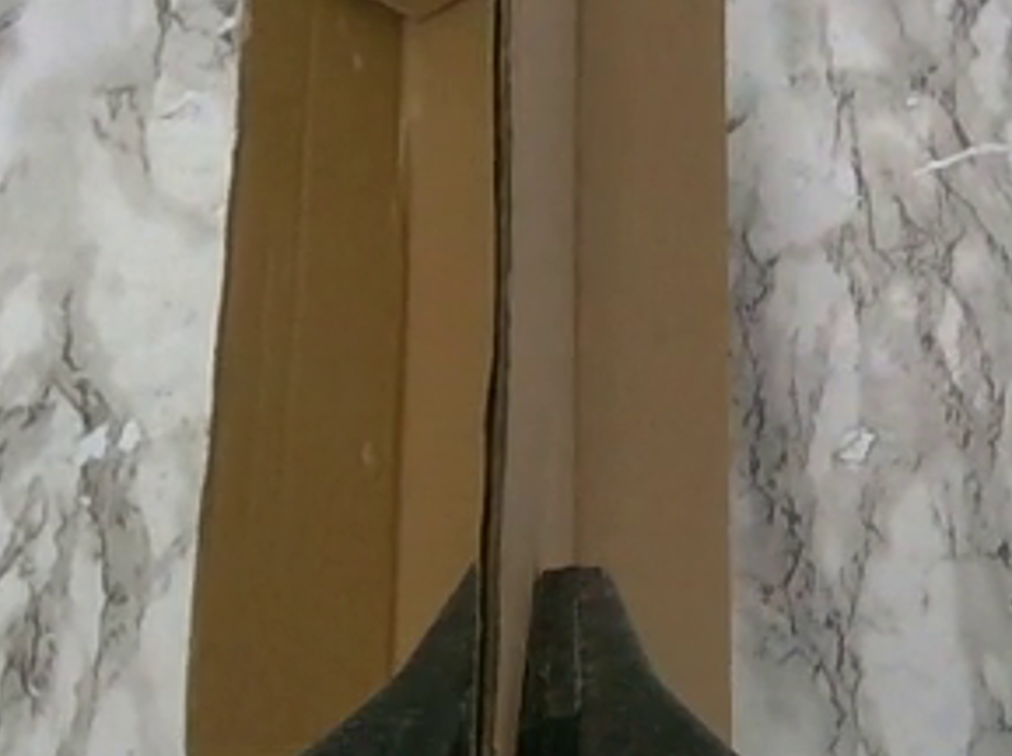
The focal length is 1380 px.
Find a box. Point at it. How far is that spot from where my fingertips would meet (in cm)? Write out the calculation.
Where the fingertips would meet: pixel (535, 589), depth ≈ 14.9 cm
Box: pixel (393, 362), depth ≈ 29.9 cm
Forward = object depth - fingertip depth = 29.9 - 14.9 = 15.0 cm
Right of the fingertips ≈ -3.7 cm
Down from the fingertips ≈ -3.1 cm
Total distance = √(forward² + right² + down²) = √(15.0² + (-3.7)² + (-3.1)²) = 15.8 cm
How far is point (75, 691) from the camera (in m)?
0.358
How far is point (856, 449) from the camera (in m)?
0.340
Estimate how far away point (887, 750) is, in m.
0.325
